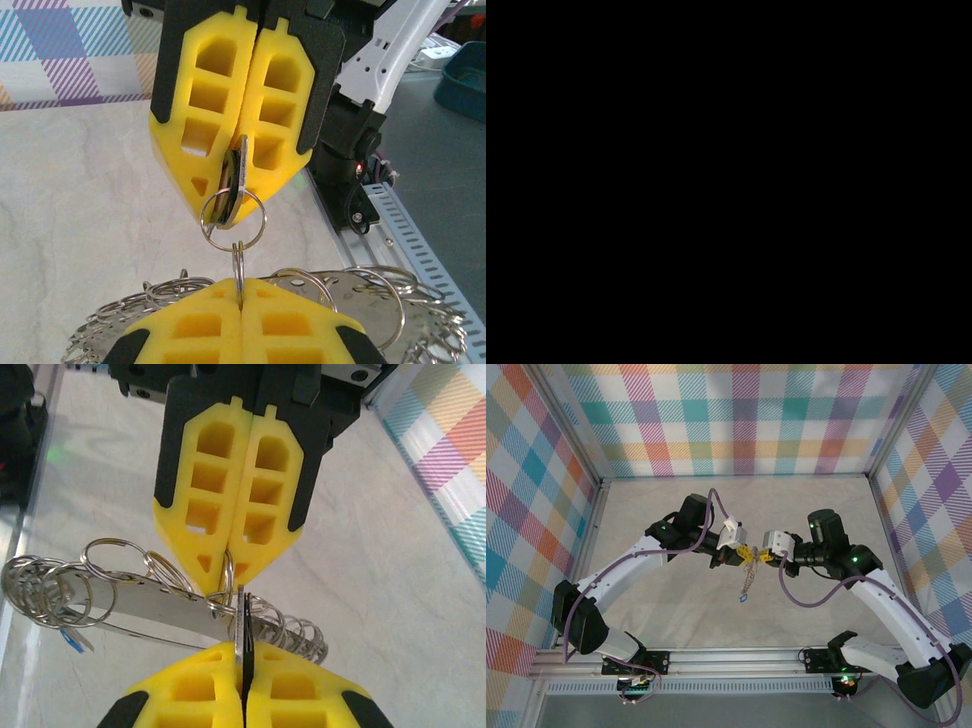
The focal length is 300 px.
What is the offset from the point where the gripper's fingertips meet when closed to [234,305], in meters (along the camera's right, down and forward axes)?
(-0.002, -0.005, -0.020)

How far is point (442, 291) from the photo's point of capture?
362 millimetres

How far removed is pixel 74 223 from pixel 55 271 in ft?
0.228

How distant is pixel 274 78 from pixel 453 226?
0.455 m

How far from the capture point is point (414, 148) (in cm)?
53.2

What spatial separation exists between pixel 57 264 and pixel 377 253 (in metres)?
0.415

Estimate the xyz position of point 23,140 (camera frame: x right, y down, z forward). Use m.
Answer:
(-0.383, -0.075, 0.525)

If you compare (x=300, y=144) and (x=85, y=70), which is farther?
(x=85, y=70)

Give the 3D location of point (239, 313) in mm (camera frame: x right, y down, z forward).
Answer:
(0, 30, 69)

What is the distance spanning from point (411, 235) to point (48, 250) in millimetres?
493

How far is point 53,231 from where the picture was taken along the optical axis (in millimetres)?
405

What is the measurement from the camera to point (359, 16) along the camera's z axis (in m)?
0.119

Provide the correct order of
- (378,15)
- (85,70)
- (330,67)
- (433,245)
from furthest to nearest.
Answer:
1. (85,70)
2. (433,245)
3. (378,15)
4. (330,67)

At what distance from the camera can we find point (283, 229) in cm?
41.7

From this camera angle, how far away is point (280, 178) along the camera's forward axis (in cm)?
9.4

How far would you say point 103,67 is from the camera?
0.602m

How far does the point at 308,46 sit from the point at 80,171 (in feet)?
1.574

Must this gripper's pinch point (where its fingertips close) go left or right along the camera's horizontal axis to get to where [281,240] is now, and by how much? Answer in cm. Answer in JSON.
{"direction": "right", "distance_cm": 5.7}

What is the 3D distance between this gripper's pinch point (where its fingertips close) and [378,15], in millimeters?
119

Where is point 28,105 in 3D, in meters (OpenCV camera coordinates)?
(-0.446, -0.165, 0.629)

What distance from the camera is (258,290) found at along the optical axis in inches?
3.23

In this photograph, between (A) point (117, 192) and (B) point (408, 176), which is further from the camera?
(B) point (408, 176)

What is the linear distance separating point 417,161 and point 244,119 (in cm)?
52.1

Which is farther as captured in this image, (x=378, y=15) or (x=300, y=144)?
(x=378, y=15)

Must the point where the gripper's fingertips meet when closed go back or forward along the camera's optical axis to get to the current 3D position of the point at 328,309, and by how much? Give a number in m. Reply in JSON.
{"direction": "back", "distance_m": 0.022}

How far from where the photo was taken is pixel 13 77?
58.4 cm

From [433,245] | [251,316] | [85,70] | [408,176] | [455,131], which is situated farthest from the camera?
[85,70]
